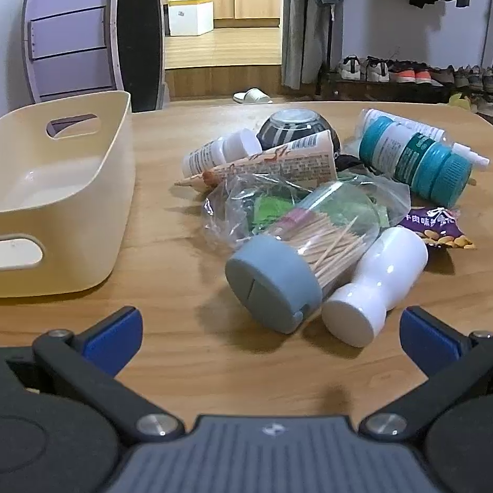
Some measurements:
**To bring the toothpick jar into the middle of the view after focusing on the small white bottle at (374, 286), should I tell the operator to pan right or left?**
left

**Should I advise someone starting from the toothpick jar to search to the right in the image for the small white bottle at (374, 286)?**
yes

